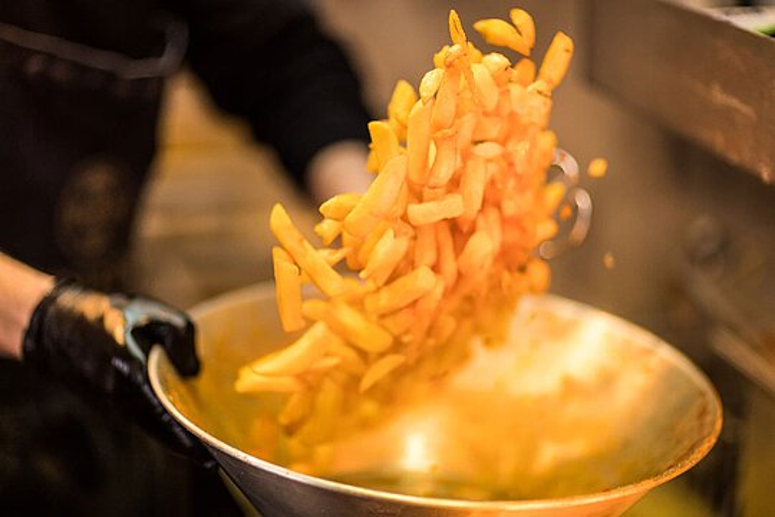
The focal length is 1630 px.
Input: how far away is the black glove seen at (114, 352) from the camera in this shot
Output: 1179 millimetres
